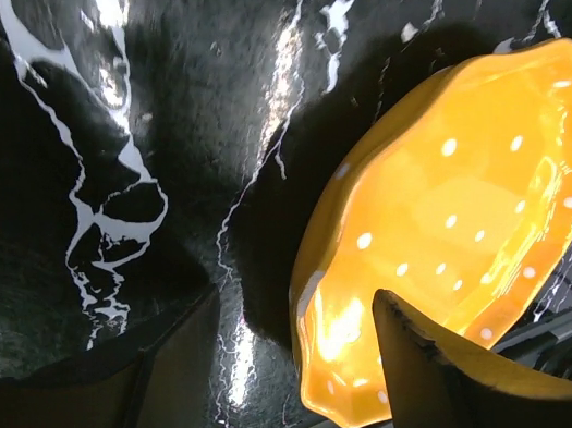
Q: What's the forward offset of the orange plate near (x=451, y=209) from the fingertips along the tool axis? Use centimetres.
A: ~5.5cm
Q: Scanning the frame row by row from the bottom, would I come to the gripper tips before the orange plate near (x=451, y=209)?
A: yes
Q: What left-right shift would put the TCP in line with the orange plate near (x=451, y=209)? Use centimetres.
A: right by 7.0cm
